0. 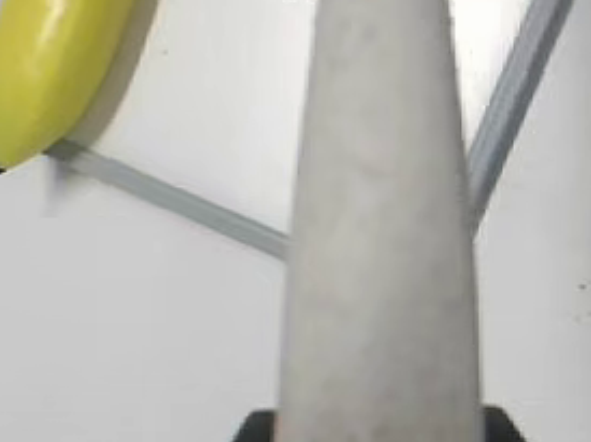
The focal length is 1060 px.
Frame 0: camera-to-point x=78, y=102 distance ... 13.1 inches.
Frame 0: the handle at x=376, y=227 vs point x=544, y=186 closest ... The handle at x=376, y=227.
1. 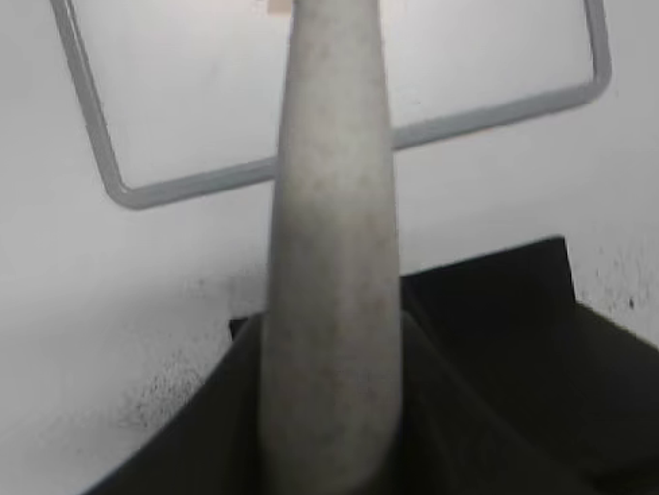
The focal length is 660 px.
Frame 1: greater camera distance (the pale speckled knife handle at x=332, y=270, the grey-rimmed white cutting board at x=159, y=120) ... The grey-rimmed white cutting board.
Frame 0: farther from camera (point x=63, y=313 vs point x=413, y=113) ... Point x=63, y=313.
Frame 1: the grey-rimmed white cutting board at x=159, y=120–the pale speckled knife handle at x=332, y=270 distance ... 8.2 inches.
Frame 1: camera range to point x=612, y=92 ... 11.2 inches.
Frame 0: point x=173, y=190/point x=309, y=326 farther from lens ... Point x=173, y=190.
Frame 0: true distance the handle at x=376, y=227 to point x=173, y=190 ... 10.1 inches.
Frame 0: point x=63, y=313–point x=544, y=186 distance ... 6.5 inches.
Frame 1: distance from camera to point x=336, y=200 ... 3.4 inches.
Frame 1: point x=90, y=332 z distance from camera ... 11.5 inches.
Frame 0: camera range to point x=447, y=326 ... 3.6 inches.
